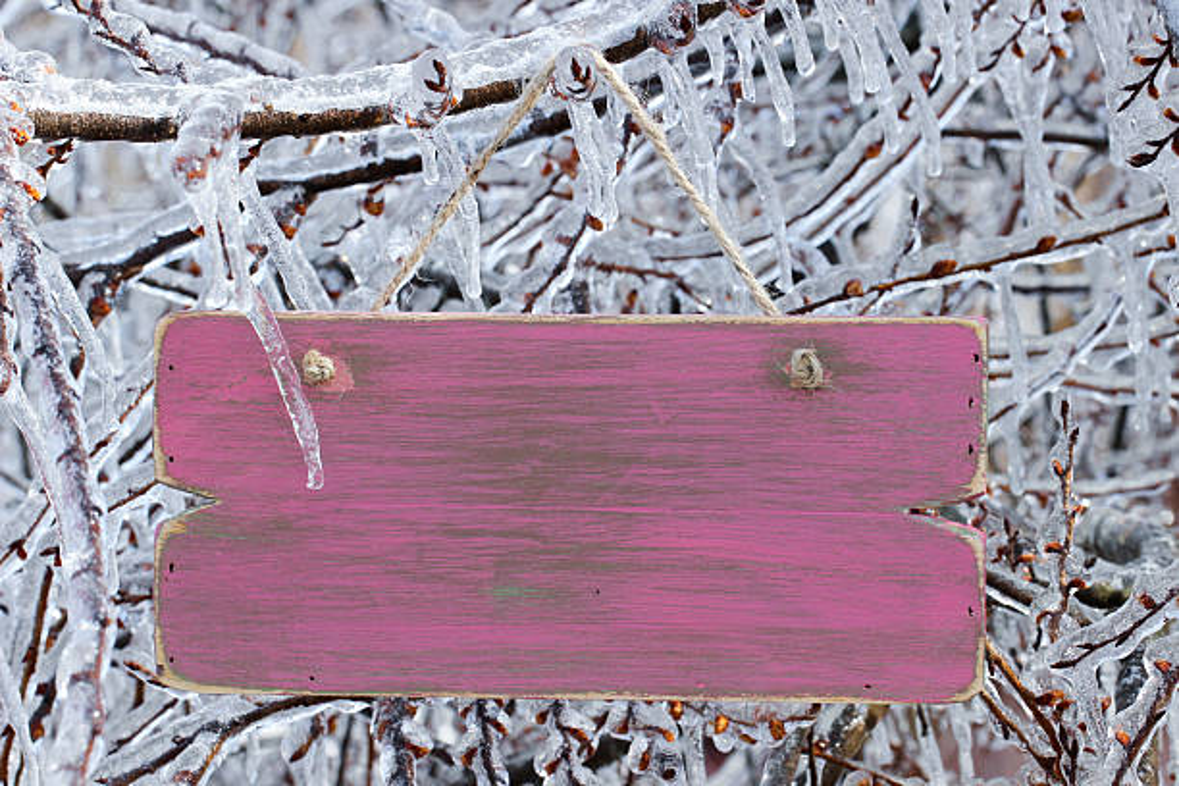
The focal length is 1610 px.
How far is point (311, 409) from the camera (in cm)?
57.2
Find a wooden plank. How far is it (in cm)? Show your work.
Location: (573, 511)
Endpoints: (162, 528), (983, 482)
Span in pixels = sqrt((983 - 162)^2 + (528 - 482)^2) = 822 px
Actual span ≈ 29.5 cm
Distance from the camera = focal length * actual span / span in pixels = 1610 * 29.5 / 822 = 57.8 cm
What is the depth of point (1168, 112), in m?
0.619
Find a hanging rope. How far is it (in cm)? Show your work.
Location: (642, 124)
Endpoints: (465, 178), (696, 189)
Span in pixels = sqrt((696 - 465)^2 + (189 - 178)^2) = 231 px
Actual span ≈ 8.5 cm
Distance from the camera = focal length * actual span / span in pixels = 1610 * 8.5 / 231 = 59.2 cm
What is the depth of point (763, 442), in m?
0.575
